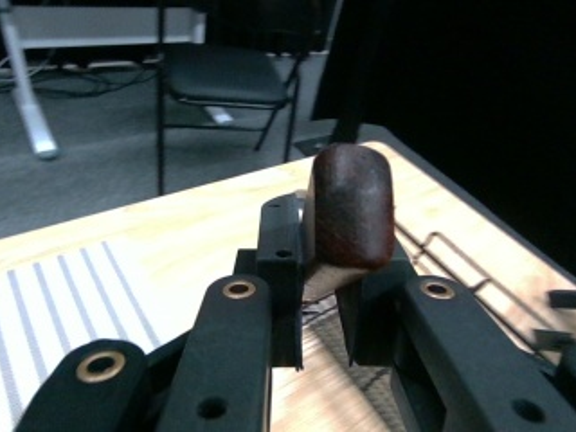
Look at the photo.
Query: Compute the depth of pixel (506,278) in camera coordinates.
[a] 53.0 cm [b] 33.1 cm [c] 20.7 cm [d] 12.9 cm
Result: [a] 53.0 cm
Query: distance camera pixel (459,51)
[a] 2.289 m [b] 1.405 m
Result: [b] 1.405 m
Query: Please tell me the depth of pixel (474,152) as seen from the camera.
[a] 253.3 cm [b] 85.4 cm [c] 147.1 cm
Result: [c] 147.1 cm
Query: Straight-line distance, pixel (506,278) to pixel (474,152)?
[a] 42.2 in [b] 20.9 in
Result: [a] 42.2 in
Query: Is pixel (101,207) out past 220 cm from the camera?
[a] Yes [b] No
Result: [b] No
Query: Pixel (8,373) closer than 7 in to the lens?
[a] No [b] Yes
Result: [a] No
